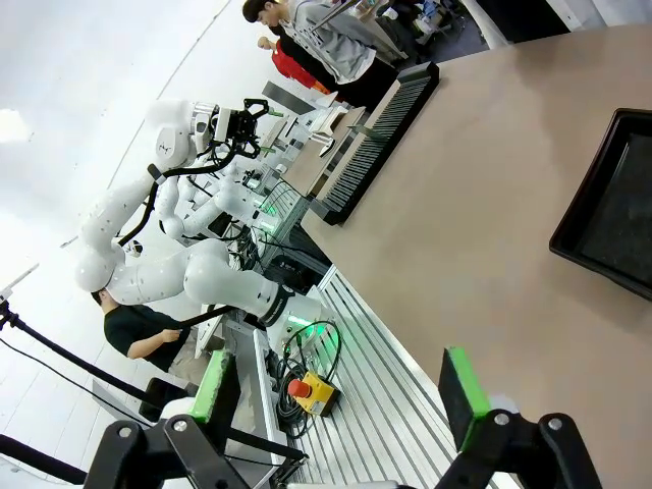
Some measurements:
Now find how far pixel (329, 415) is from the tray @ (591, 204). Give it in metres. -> 0.70 meters
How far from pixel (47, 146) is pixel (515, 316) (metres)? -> 6.02 meters
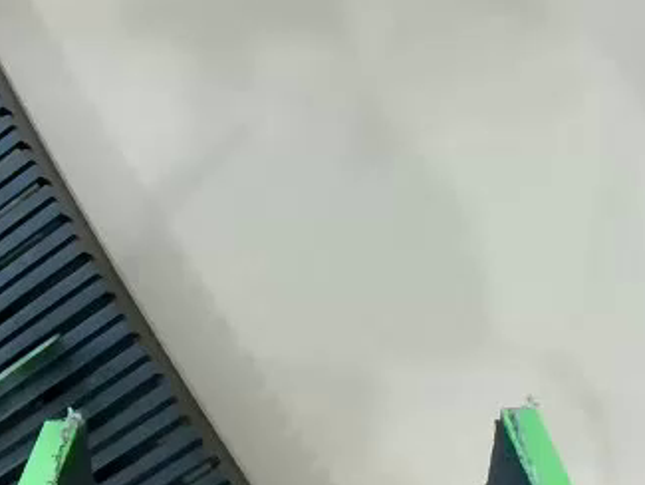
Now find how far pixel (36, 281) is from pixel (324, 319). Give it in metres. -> 0.10 meters
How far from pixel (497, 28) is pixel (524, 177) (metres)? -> 0.06 meters
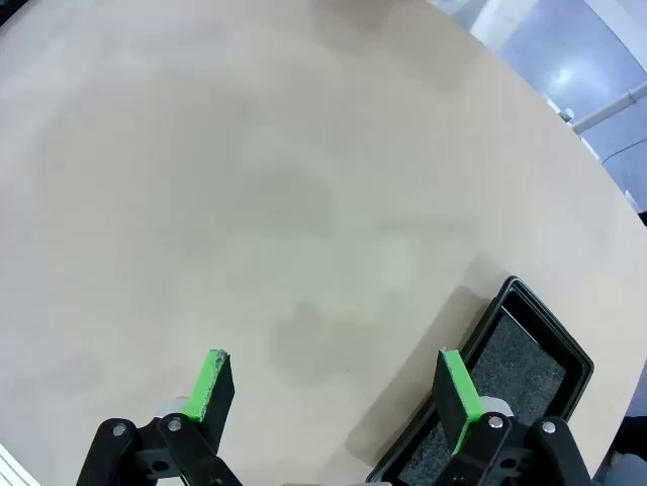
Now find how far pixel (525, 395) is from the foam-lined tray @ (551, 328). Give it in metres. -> 0.06 meters
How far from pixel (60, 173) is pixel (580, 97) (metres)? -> 1.85 meters
